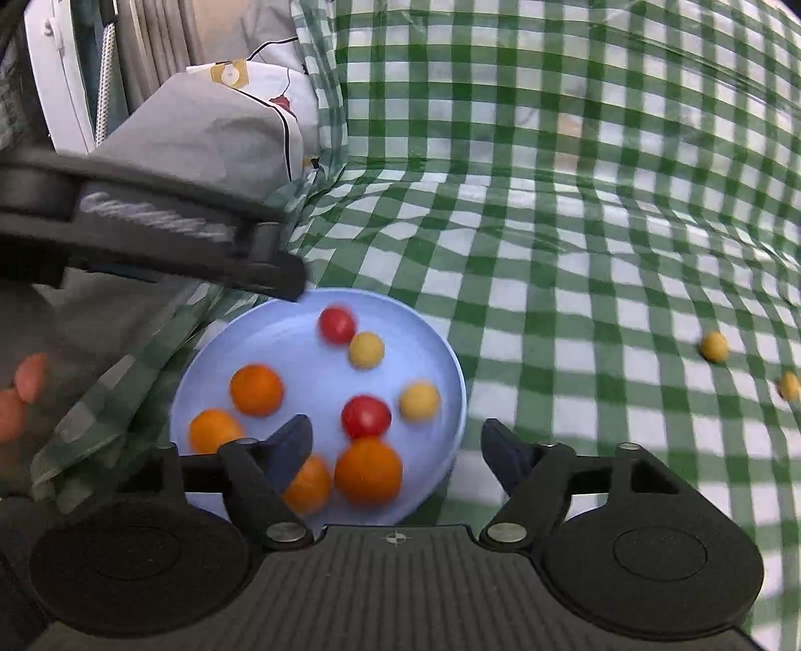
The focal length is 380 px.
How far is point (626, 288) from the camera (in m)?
0.307
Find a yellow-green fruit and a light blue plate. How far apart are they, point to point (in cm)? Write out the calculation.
Yellow-green fruit: at (365, 351), depth ≈ 25.6 cm
Light blue plate: at (276, 335), depth ≈ 27.9 cm
Gap in the image plane ≈ 7.2 cm
Depth gap = 27.9 - 25.6 = 2.3 cm
Distance = √(gap in the image plane² + depth gap²) = √(7.2² + 2.3²) = 7.6 cm
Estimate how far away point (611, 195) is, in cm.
41.6
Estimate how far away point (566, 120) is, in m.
0.402
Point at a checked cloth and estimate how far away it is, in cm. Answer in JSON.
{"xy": [574, 184], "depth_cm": 43.5}
